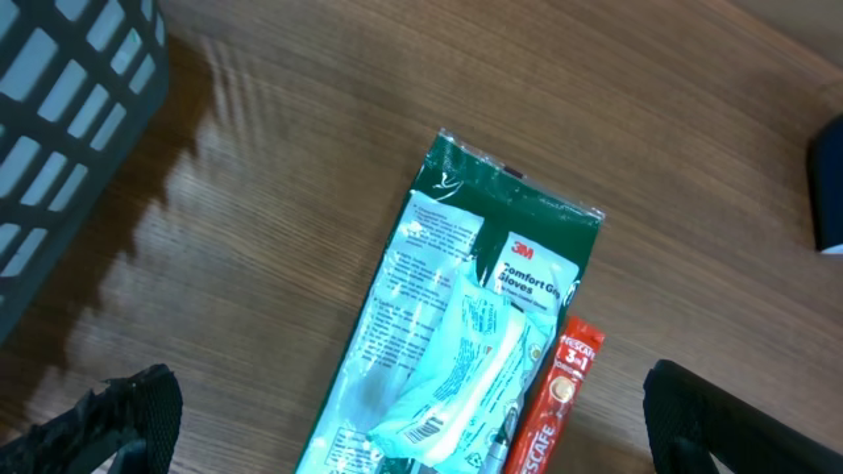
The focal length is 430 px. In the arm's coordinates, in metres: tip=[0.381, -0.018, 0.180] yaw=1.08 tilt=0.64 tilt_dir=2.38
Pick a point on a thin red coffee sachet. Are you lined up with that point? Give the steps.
Thin red coffee sachet: at (581, 341)
Where the gripper would land, going straight down: (364, 334)
Offset right in the picture ≈ 0.156 m
Offset up in the picture ≈ -0.006 m
Picture right, in the arm's axes = (cos(yaw), sin(yaw)) = (cos(1.08), sin(1.08)) = (0.471, 0.882)
Picture up, in the arm's axes = (-sin(yaw), cos(yaw)) = (-0.882, 0.471)
Move = offset right · picture right + offset up · picture up = 0.156 · (0.471, 0.882) + (-0.006) · (-0.882, 0.471) = (0.079, 0.135) m
Goal = tip + move = (0.381, -0.018) + (0.079, 0.135) = (0.460, 0.117) m
Distance to move = √(0.079² + 0.135²) = 0.156 m
Lined up (within 0.02 m)? 0.156 ≥ 0.02, so no
